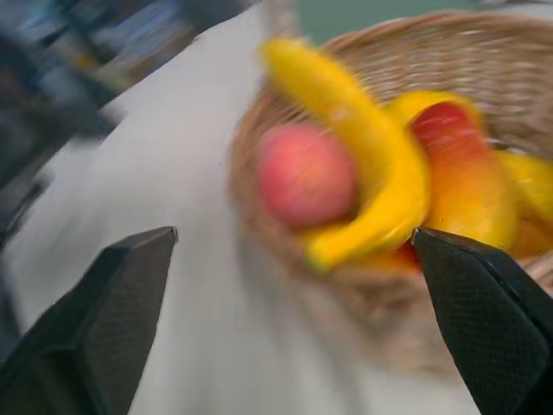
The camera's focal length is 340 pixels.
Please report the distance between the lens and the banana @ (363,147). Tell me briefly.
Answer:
The banana @ (363,147) is at a depth of 19 centimeters.
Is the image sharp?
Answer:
No, the whole picture is quite blurry.
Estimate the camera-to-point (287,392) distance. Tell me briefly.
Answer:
Point (287,392) appears at a camera distance of 19 centimeters.
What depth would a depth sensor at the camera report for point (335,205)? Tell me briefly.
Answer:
Point (335,205) has a depth from the camera of 19 centimeters.
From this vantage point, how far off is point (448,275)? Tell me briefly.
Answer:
Relative to the camera, point (448,275) sits at a depth of 8 centimeters.
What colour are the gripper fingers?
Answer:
Dark grey or black
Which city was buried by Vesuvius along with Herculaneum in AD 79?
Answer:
Pompeii was buried by the eruption too.
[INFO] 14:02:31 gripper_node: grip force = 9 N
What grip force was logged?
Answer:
9 N
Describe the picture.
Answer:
A wicker basket of fruit, including a banana, sits on a pale surface, with two dark gripper fingers at the lower edges.
